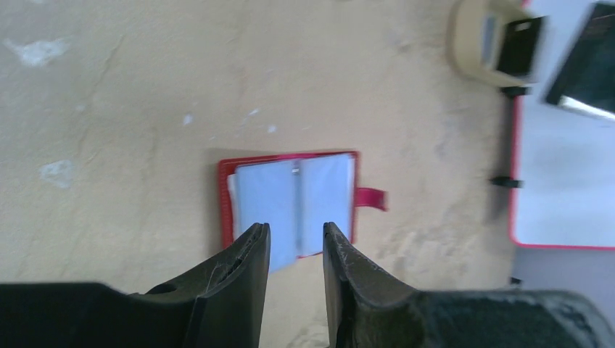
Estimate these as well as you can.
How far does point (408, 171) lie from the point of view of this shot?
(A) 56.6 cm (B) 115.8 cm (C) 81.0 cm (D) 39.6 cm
D
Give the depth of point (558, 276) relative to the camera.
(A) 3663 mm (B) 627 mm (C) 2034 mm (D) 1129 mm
B
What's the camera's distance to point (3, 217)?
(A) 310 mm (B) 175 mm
B
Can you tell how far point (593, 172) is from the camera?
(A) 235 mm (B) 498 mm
B
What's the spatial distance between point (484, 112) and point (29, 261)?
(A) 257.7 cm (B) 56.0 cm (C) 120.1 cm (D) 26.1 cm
B
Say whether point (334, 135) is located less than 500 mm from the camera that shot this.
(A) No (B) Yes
B
